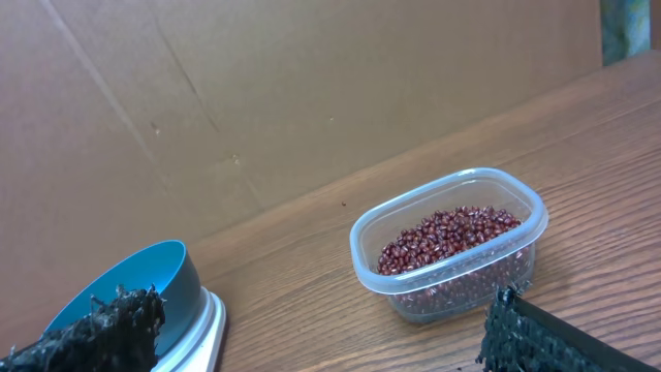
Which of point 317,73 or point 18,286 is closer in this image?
point 317,73

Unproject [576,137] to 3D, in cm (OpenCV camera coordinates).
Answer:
(32.4, -6.1, 43.3)

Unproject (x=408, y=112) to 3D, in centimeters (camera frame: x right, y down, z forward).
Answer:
(14.3, -12.8, 59.4)

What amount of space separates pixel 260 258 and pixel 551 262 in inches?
14.54

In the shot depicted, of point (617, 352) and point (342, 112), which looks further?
point (342, 112)

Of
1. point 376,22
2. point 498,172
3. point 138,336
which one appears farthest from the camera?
point 376,22

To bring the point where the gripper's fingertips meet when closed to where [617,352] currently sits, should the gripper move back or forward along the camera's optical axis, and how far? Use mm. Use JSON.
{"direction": "back", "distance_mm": 33}

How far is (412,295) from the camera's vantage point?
26.3cm

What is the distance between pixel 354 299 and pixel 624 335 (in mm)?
216

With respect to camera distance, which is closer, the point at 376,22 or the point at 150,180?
the point at 376,22

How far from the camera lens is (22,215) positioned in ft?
2.10

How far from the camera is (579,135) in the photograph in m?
0.43

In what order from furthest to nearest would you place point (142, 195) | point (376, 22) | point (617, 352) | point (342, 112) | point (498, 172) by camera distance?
point (142, 195) → point (342, 112) → point (376, 22) → point (498, 172) → point (617, 352)

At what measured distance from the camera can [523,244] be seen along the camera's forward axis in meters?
0.24

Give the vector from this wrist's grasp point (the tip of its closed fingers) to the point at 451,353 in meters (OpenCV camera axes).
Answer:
(0.097, 0.098, 0.166)

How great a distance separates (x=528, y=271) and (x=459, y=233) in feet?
0.20

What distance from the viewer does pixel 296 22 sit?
0.53 meters

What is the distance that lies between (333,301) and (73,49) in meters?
0.57

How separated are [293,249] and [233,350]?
16.1 cm

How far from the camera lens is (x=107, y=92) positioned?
1.850ft

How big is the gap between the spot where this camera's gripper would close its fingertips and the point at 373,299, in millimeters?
267

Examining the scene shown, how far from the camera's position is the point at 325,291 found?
1.256 ft

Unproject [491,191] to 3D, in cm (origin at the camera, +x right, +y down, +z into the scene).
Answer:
(15.7, 0.7, 32.2)

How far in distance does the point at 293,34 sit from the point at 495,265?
0.46 m

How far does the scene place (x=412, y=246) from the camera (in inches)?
12.88

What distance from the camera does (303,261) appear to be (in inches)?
17.81

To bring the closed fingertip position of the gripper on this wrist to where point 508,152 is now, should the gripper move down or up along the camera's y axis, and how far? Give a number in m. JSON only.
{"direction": "up", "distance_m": 0.080}
